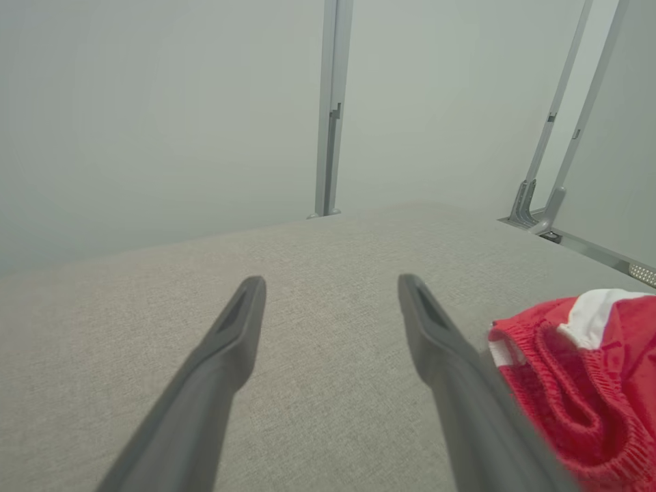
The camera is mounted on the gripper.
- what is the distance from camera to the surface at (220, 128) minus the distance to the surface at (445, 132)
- About -13.8 inches.
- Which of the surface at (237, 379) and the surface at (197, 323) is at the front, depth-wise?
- The surface at (237, 379).
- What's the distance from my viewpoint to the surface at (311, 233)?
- About 17.6 inches.
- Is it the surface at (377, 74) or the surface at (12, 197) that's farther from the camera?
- The surface at (377, 74).
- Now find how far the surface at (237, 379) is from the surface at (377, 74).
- About 34.1 inches.
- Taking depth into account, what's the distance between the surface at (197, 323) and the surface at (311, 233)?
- About 8.2 inches.
